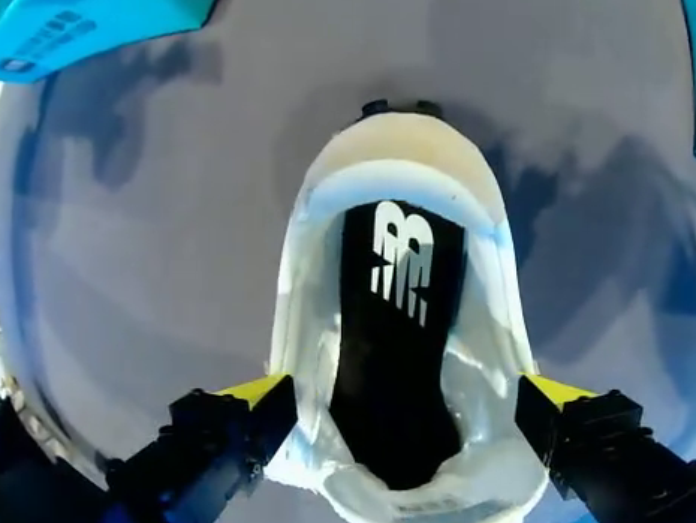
Q: Which is more close to camera, the surface at column 386, row 32 or the surface at column 222, row 242?
A: The surface at column 386, row 32
Q: From this vantage point, how far off is the surface at column 572, row 315?
A: 7.1 inches
Q: What distance is the surface at column 675, row 274 from the camera at?
A: 6.2 inches
Q: Estimate how far from the lens the surface at column 415, row 87 is.
A: 6.4 inches
Q: For this image, determine the depth of the surface at column 511, row 102.
A: 6.1 inches
